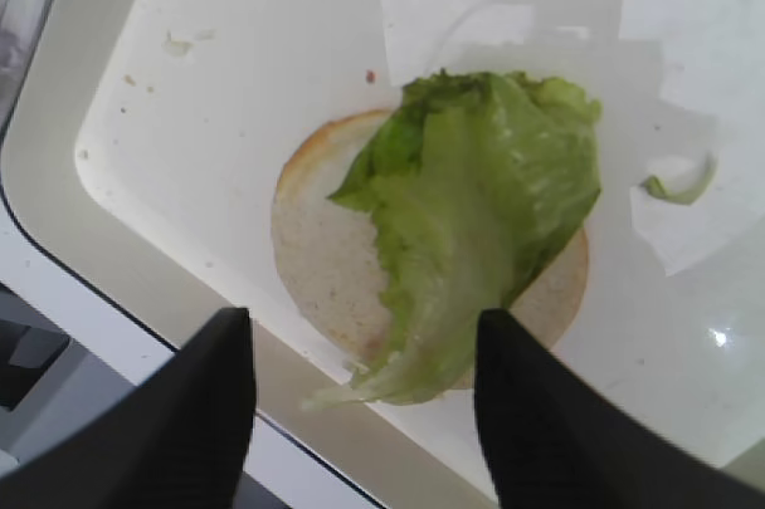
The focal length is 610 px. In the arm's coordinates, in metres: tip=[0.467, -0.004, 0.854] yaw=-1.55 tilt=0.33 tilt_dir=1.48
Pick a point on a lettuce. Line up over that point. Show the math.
Lettuce: at (481, 207)
Spot straight below the gripper: (424, 250)
Offset right in the image ≈ 0.014 m
Offset up in the image ≈ 0.016 m
Image right, in the arm's axes = (cos(yaw), sin(yaw)) = (cos(-1.55), sin(-1.55)) = (0.021, -1.000)
Image up, in the arm's axes = (-sin(yaw), cos(yaw)) = (1.000, 0.021)
Move = offset right * image right + offset up * image up = 0.014 * (0.021, -1.000) + 0.016 * (1.000, 0.021) = (0.016, -0.014) m
Target = tip + move = (0.467, -0.004) + (0.016, -0.014) = (0.483, -0.018) m
Length of the move = sqrt(0.016^2 + (-0.014)^2) = 0.021 m
Lined up before moving (within 0.02 m)? 0.021 >= 0.02, so no
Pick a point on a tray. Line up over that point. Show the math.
Tray: at (98, 177)
Spot straight below the gripper: (424, 250)
Offset right in the image ≈ -0.126 m
Offset up in the image ≈ -0.001 m
Image right, in the arm's axes = (cos(yaw), sin(yaw)) = (cos(-1.55), sin(-1.55)) = (0.021, -1.000)
Image up, in the arm's axes = (-sin(yaw), cos(yaw)) = (1.000, 0.021)
Move = offset right * image right + offset up * image up = -0.126 * (0.021, -1.000) + (-0.001) * (1.000, 0.021) = (-0.004, 0.126) m
Target = tip + move = (0.467, -0.004) + (-0.004, 0.126) = (0.463, 0.122) m
Length of the move = sqrt((-0.004)^2 + 0.126^2) = 0.126 m
Lined up before moving (within 0.02 m)? 0.126 >= 0.02, so no
